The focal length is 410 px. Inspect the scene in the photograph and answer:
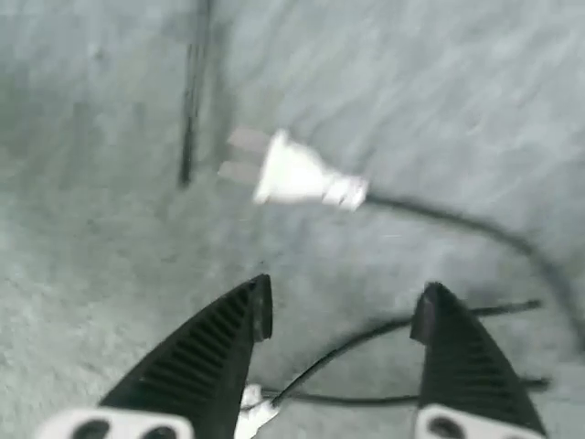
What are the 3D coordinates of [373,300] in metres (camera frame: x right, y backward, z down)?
(0.033, -0.187, 0.037)

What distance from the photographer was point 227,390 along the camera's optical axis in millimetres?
94

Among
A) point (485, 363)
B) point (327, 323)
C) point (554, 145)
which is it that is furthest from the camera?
point (327, 323)

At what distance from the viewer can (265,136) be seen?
0.161 meters

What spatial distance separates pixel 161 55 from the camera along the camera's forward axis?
15.3 cm

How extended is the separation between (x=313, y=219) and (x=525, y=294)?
0.096 metres

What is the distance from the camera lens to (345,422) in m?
0.219

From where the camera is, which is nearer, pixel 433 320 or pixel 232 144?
pixel 433 320

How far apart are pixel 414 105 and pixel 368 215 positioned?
0.046m

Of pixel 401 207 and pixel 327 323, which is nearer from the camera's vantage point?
pixel 401 207

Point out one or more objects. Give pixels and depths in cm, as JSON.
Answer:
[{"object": "grey mat", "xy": [457, 82], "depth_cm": 14.6}]

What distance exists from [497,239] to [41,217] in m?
0.198

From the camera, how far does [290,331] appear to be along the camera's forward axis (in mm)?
199

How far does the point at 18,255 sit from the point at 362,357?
0.563 ft

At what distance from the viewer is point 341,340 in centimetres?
19.8

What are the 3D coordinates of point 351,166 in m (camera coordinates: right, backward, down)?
(0.020, -0.163, -0.021)

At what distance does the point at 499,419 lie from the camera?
7.7 centimetres

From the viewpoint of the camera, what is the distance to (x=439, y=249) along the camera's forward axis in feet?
0.569
